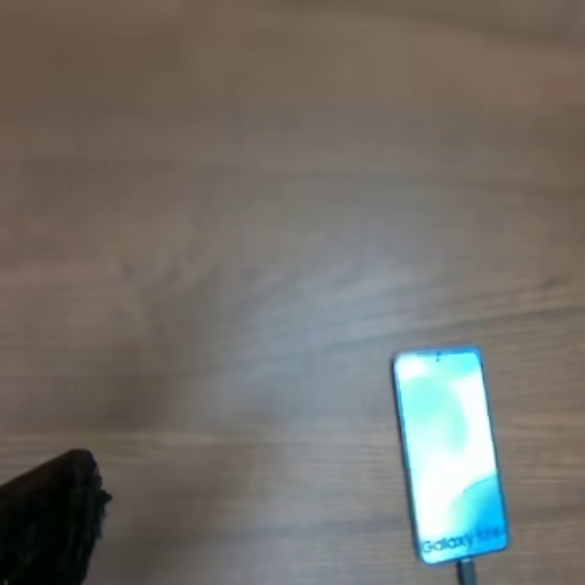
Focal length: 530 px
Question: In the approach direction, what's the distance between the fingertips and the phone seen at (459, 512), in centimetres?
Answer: About 22.2 cm.

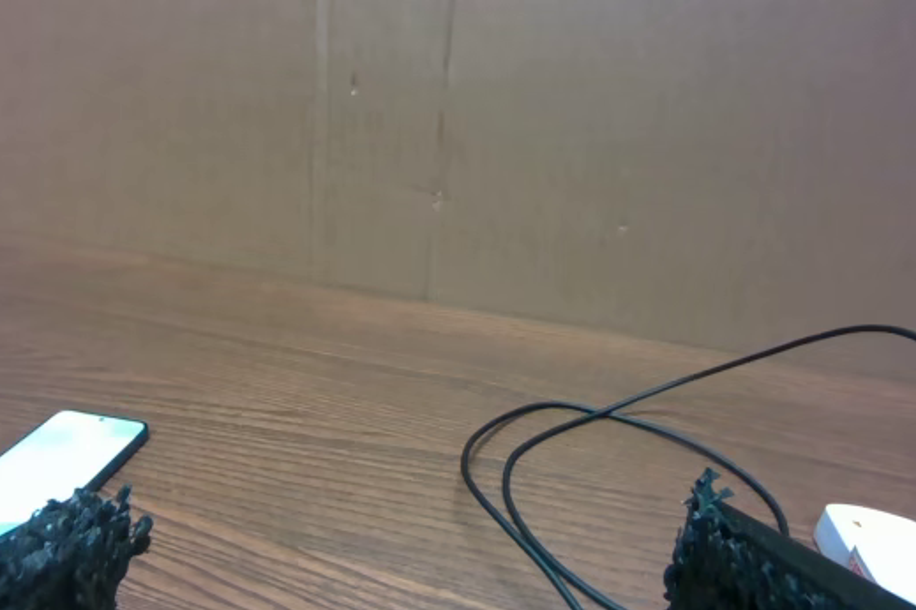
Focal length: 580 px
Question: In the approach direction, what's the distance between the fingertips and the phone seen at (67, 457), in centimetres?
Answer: About 22.8 cm.

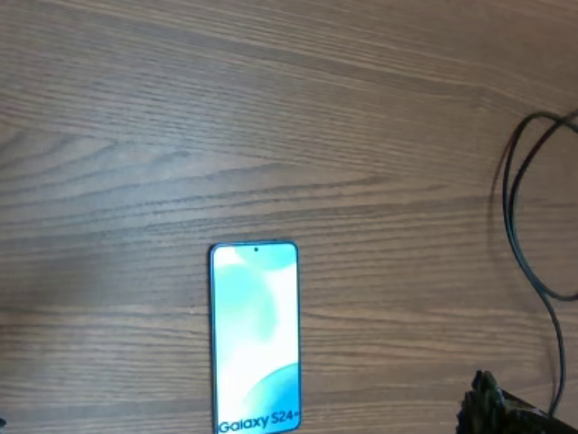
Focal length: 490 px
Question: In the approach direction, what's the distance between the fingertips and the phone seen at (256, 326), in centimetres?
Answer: About 25.0 cm.

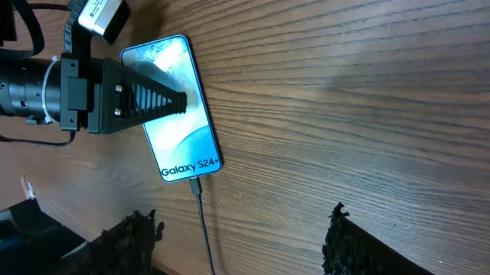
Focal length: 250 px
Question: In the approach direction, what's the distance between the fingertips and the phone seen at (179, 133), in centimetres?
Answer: About 19.8 cm.

